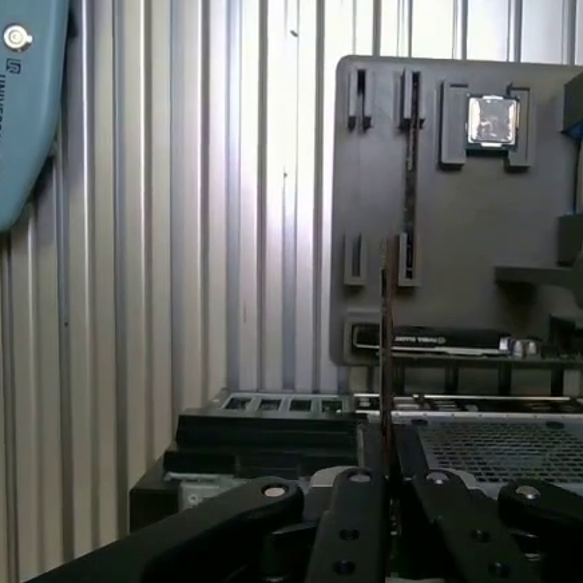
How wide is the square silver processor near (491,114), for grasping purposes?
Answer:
1.3 inches
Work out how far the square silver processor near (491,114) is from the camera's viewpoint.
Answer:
14.0 inches
